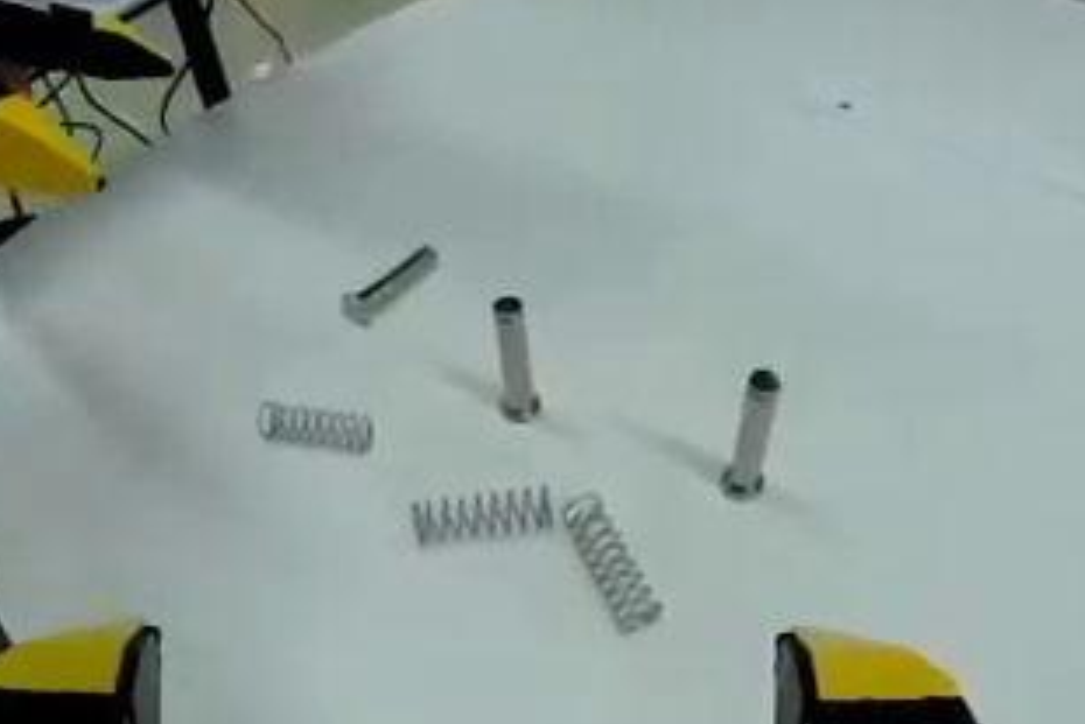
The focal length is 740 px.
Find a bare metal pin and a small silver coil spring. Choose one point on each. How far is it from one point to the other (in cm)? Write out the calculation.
Bare metal pin: at (747, 477), depth ≈ 25.7 cm
Small silver coil spring: at (519, 512), depth ≈ 27.5 cm
Gap in the image plane ≈ 8.6 cm
Depth gap = 27.5 − 25.7 = 1.8 cm
Straight-line distance = √(gap in the image plane² + depth gap²) = √(8.6² + 1.8²) = 8.8 cm
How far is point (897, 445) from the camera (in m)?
0.263
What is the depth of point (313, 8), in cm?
347.4
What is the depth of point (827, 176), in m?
0.413
